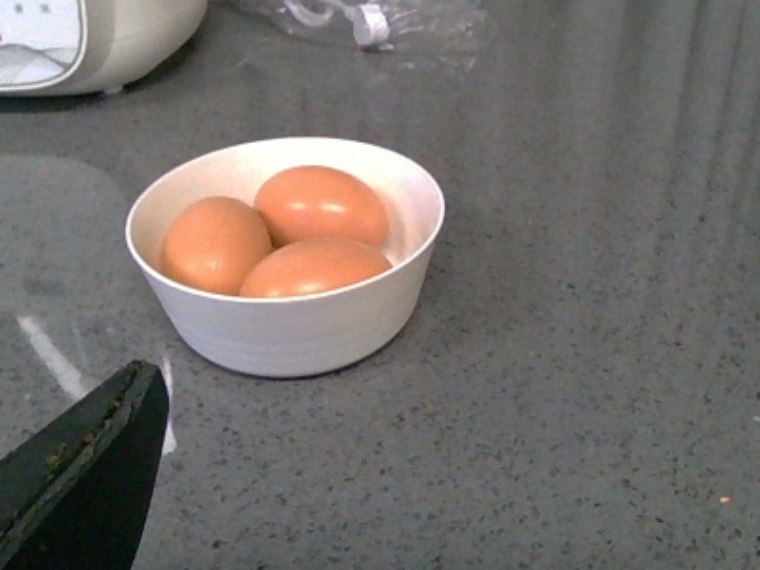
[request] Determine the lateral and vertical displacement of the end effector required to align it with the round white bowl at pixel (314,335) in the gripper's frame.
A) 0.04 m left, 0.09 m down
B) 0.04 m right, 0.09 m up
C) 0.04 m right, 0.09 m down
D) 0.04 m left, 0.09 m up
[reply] A) 0.04 m left, 0.09 m down
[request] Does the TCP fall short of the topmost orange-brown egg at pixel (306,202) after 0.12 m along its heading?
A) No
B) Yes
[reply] B) Yes
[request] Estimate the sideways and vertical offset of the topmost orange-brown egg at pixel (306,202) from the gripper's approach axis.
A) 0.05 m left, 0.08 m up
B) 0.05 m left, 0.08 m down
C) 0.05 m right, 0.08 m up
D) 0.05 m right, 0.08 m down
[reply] B) 0.05 m left, 0.08 m down
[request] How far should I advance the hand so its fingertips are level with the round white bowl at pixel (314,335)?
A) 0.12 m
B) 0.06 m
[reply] A) 0.12 m
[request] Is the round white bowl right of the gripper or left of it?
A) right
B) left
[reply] B) left
